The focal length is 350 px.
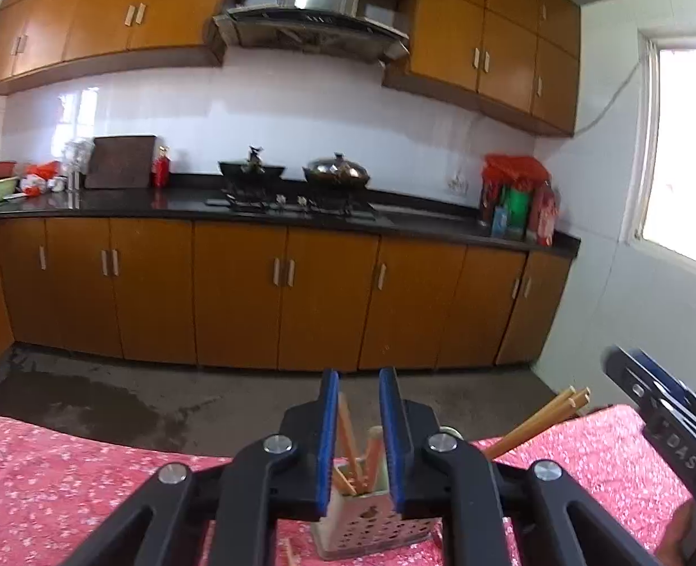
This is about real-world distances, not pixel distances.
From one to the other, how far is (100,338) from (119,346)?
0.344ft

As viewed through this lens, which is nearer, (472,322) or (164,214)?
(164,214)

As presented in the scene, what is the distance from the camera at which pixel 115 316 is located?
50.18 inches

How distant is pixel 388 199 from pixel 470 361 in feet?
3.332

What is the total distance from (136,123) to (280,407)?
1.666 meters

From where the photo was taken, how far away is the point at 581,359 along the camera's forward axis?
5.062 feet

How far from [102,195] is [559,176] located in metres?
2.558

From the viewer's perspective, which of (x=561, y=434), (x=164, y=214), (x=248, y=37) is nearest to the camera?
(x=561, y=434)

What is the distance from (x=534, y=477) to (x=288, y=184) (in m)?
1.696

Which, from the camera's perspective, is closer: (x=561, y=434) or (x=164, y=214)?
(x=561, y=434)

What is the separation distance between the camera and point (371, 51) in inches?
57.20

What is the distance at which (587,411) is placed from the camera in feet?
4.715

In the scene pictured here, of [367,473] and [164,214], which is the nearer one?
[367,473]

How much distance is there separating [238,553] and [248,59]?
1.987m

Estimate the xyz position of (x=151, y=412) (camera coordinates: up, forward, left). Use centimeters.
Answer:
(-51.9, 117.3, 80.7)

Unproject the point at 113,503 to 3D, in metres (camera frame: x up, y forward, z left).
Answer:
(-0.243, 0.260, 0.267)

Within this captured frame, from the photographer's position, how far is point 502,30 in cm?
132.8

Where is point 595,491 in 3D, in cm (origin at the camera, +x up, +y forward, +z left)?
(-32.1, 35.7, -38.3)

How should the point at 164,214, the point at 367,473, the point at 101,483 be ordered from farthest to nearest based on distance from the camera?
1. the point at 164,214
2. the point at 101,483
3. the point at 367,473

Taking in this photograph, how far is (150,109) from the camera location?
4.873 ft

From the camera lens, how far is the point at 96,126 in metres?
1.427

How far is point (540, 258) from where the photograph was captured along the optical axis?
159.8cm

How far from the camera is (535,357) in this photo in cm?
187.2
